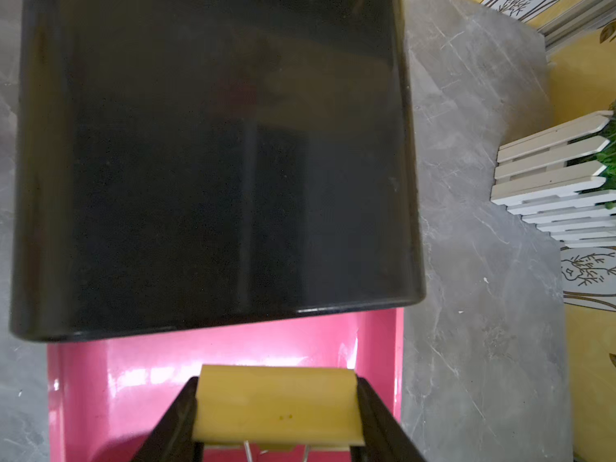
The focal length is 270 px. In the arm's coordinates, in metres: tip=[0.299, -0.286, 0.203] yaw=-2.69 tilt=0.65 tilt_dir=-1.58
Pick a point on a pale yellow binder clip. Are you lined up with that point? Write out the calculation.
Pale yellow binder clip: pixel (278, 407)
Going straight down, the gripper lands at: (271, 392)
Offset right in the picture ≈ -0.005 m (as if seen from straight overhead; perspective puts the point's pixel right of the landing spot)
Offset up in the picture ≈ 0.006 m (as if seen from straight overhead; perspective puts the point's pixel below the landing spot)
Picture right, in the arm's axes = (cos(yaw), sin(yaw)) = (cos(-2.69), sin(-2.69)) = (-0.900, -0.436)
Picture up, in the arm's axes = (-sin(yaw), cos(yaw)) = (0.436, -0.900)
Move = offset right × picture right + offset up × picture up = -0.005 × (-0.900, -0.436) + 0.006 × (0.436, -0.900) = (0.007, -0.003) m
Target = tip + move = (0.299, -0.286) + (0.007, -0.003) = (0.306, -0.289) m
Length of the move = √(0.007² + (-0.003)²) = 0.008 m
Lined up (within 0.02 m)? 0.008 < 0.02, so yes
